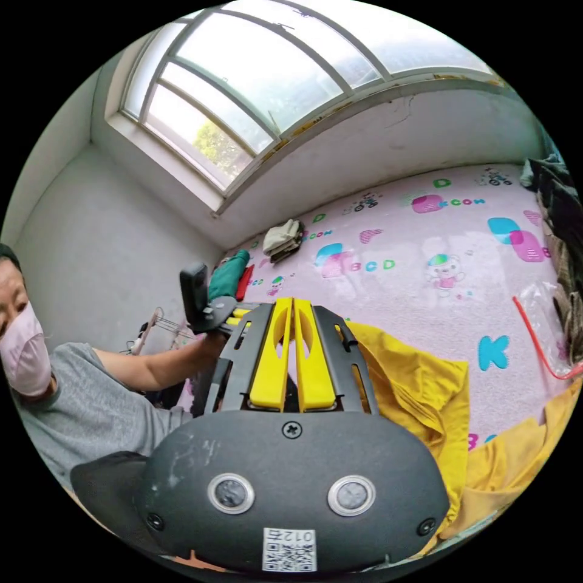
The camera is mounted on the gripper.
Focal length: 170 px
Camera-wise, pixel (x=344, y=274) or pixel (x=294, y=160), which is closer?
Pixel (x=344, y=274)

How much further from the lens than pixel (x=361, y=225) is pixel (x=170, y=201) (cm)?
84.9cm

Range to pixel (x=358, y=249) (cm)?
73.3cm

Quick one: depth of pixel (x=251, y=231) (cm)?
181.5cm

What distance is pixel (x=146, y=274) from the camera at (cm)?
165.5cm

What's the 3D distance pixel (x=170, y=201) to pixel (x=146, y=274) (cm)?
96.8cm

